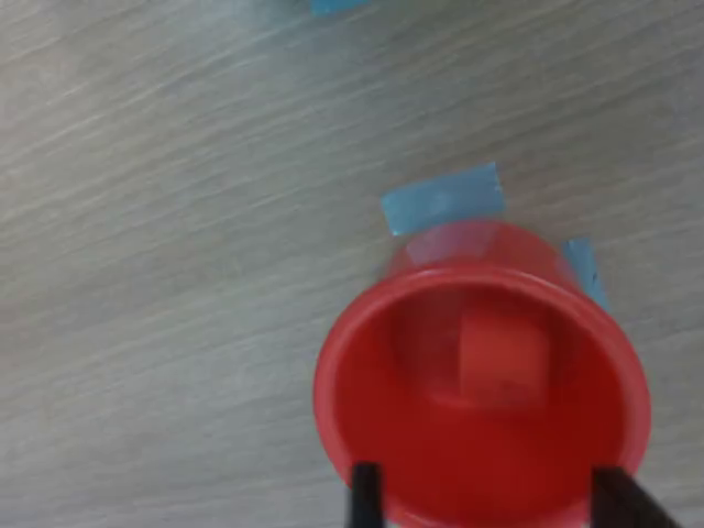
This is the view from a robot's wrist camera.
* **pixel column 361, row 433/pixel column 200, row 470 farther from lens:** pixel column 200, row 470
* **proximity winner pixel column 519, row 119 vs pixel column 50, row 189:** pixel column 519, row 119
* **far object pixel column 188, row 373 vs pixel column 164, row 43:** pixel column 188, row 373
* **pixel column 130, row 187 observed depth (m):** 0.27
* **Euclidean pixel column 164, row 43–pixel column 188, row 373 (m):** 0.14
